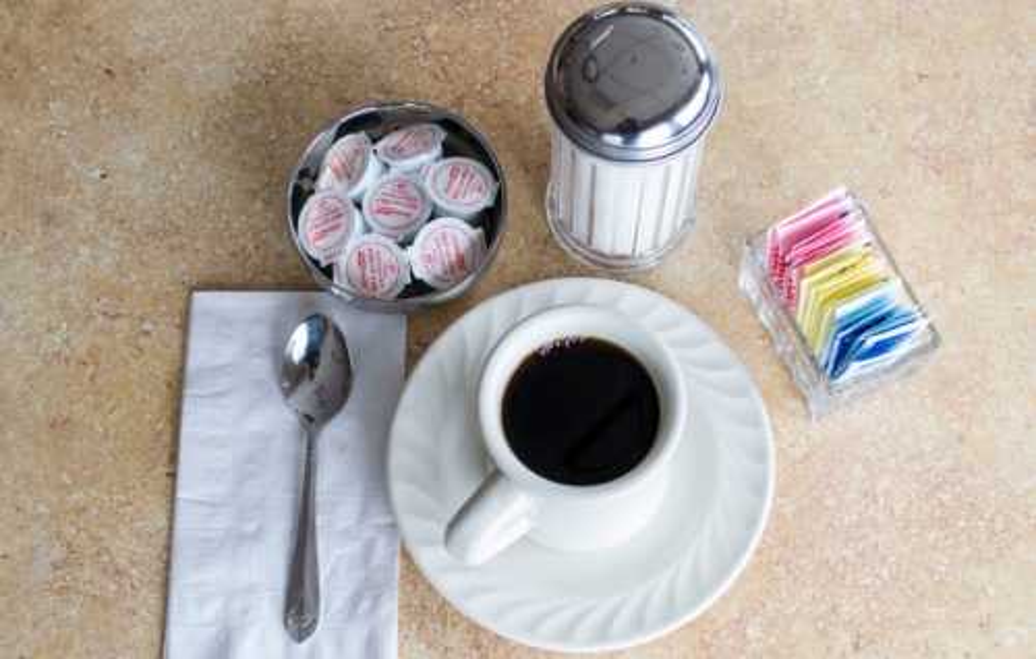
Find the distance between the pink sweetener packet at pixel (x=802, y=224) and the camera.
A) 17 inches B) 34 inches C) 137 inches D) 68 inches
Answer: B
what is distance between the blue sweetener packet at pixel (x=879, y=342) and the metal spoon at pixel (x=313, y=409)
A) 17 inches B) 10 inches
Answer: B
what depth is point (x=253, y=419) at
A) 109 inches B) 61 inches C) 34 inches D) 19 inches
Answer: C
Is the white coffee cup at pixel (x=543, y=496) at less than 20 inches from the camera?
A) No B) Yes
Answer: A
